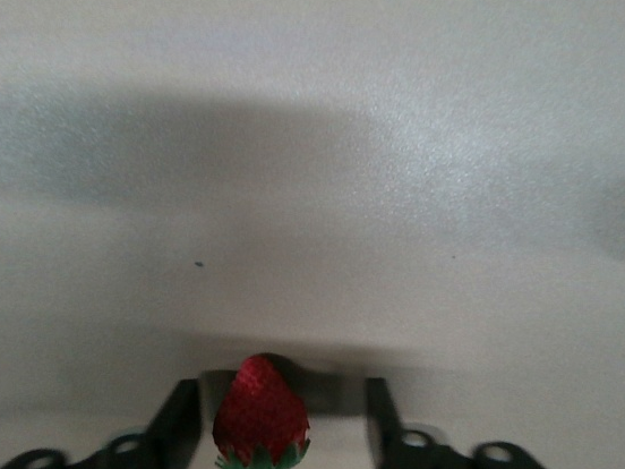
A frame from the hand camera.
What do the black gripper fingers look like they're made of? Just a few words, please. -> Probably black plastic
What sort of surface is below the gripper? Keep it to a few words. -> A plain, pale grayish surface
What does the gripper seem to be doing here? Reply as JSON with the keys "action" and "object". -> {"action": "picking up or placing", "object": "strawberry"}
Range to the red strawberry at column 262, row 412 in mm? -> 140 mm from the camera.
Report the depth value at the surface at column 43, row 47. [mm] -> 136 mm.
